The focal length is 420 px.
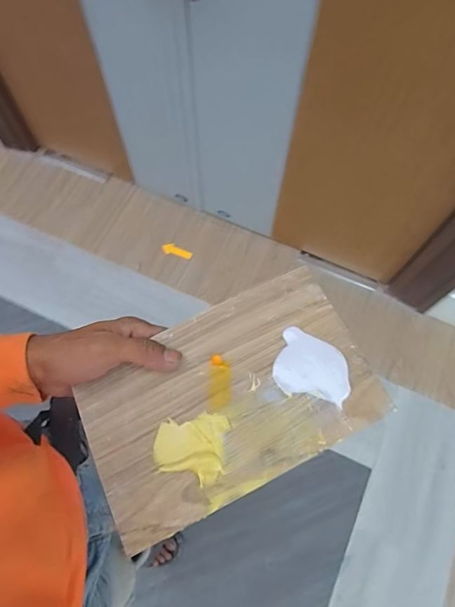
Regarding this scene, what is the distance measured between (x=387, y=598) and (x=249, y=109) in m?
1.68

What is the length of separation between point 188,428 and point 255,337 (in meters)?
0.10

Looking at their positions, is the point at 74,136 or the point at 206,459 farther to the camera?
the point at 74,136

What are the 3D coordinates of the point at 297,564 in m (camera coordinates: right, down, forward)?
(0.227, 0.847, 1.368)

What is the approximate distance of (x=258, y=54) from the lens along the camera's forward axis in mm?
1314

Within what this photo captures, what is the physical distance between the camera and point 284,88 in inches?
55.68

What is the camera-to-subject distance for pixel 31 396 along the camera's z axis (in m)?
0.40

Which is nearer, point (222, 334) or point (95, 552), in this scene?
point (222, 334)

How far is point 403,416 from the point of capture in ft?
5.05

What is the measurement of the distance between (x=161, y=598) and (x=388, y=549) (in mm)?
745

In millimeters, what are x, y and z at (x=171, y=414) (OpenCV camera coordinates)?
(-48, 94, 359)

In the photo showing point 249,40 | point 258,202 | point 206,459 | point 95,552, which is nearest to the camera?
point 206,459

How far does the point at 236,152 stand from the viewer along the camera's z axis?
5.446ft

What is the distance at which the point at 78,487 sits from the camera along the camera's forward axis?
56.2 centimetres

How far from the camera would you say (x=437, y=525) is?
137.6 cm

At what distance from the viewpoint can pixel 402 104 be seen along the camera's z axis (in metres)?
1.02

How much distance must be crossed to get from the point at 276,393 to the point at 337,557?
130.0cm

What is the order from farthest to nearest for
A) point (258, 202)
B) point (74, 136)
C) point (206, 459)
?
point (74, 136), point (258, 202), point (206, 459)

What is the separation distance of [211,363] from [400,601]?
136.8cm

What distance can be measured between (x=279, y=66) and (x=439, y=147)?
59.0 cm

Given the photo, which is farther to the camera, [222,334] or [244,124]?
[244,124]

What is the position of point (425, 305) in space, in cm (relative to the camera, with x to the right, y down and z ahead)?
(76.4, 0.9, 162.8)

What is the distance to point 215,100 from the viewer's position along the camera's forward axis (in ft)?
4.96
